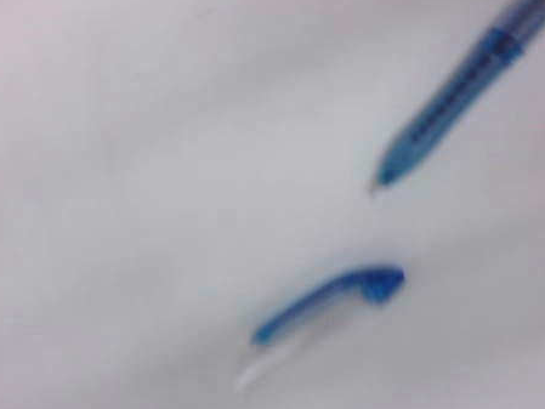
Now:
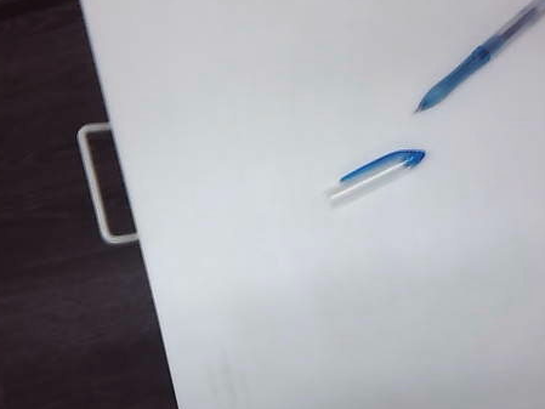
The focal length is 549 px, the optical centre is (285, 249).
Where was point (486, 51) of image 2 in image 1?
[505, 37]
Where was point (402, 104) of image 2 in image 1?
[342, 182]
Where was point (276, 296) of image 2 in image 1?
out of view
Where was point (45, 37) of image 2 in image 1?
out of view
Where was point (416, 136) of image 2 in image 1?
[380, 240]
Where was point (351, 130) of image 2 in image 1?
[250, 248]
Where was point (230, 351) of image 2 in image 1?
out of view
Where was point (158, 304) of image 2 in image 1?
out of view
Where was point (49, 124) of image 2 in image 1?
out of view
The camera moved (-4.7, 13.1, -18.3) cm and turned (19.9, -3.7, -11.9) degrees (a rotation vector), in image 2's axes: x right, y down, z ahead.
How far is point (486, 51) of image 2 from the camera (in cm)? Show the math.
Same point in image 1: (505, 37)
Lens distortion: small
Without the rotation = (505, 37) rotated by (-19.9, 3.7, 11.9) degrees = (553, 284)
Disparity in y = 284 − 51 = 233 px
Pixels from centre = 284 − 249 = 35 px
Depth = (focal length × move down − pixels from centre × move ahead) ÷ disparity = (549 × 13.1 − 35 × (-18.3)) ÷ 233 = (7191.9 − (-640.5)) ÷ 233 = 7832.4 ÷ 233 = 33.6 cm
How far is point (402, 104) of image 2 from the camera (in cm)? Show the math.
Same point in image 1: (342, 182)
Lens distortion: small
Without the rotation = (342, 182) rotated by (-19.9, 3.7, 11.9) degrees = (373, 392)
Disparity in y = 392 − 104 = 288 px
Pixels from centre = 392 − 249 = 143 px
Depth = (focal length × move down − pixels from centre × move ahead) ÷ disparity = (549 × 13.1 − 143 × (-18.3)) ÷ 288 = (7191.9 − (-2616.9)) ÷ 288 = 9808.8 ÷ 288 = 34.1 cm
